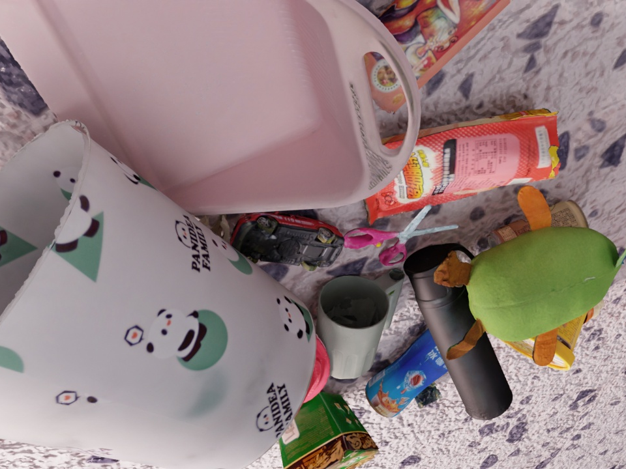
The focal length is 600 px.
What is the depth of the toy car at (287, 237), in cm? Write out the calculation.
Edge pixels: (231, 232), (343, 248)
Physical size across the line of sight ≈ 11.7 cm
Apparent size = sqrt((343 - 231)^2 + (248 - 232)^2) = 113 px
Distance from the camera = focal length * physical size / apparent size = 600 * 11.7 / 113 = 62.1 cm
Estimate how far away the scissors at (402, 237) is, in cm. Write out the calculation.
Edge pixels: (343, 245), (457, 226)
Physical size across the line of sight ≈ 13.1 cm
Apparent size = sqrt((457 - 343)^2 + (245 - 226)^2) = 116 px
Distance from the camera = focal length * physical size / apparent size = 600 * 13.1 / 116 = 67.8 cm
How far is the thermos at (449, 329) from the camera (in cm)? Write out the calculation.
Edge pixels: (430, 244), (499, 415)
Physical size across the line of sight ≈ 23.5 cm
Apparent size = sqrt((499 - 430)^2 + (415 - 244)^2) = 184 px
Distance from the camera = focal length * physical size / apparent size = 600 * 23.5 / 184 = 76.6 cm
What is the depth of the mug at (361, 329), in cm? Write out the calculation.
Edge pixels: (388, 269), (354, 378)
Physical size across the line of sight ≈ 14.2 cm
Apparent size = sqrt((388 - 354)^2 + (378 - 269)^2) = 114 px
Distance from the camera = focal length * physical size / apparent size = 600 * 14.2 / 114 = 74.7 cm
